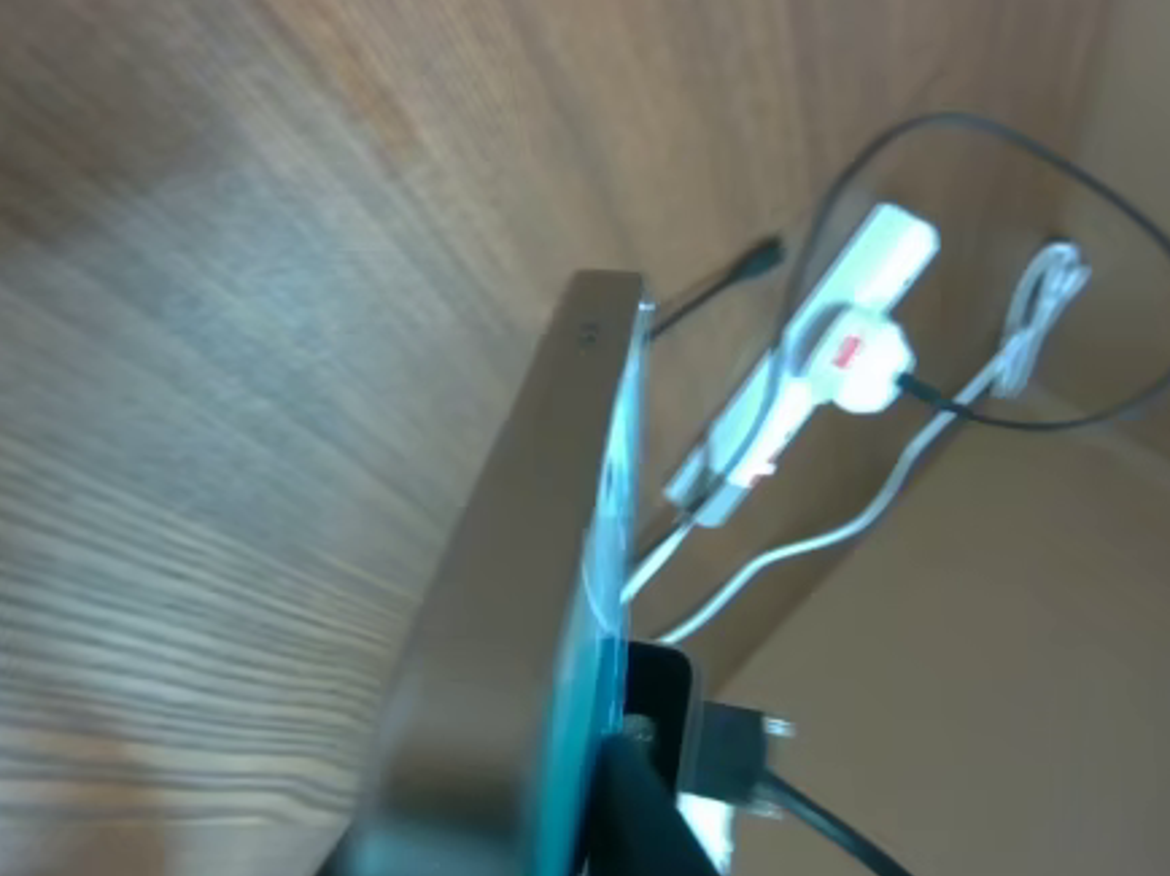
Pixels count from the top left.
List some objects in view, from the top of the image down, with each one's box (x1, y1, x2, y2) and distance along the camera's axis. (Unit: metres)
- white power strip: [666, 202, 938, 526]; 0.459 m
- black cable: [647, 234, 784, 342]; 0.419 m
- white power plug: [803, 310, 914, 415]; 0.452 m

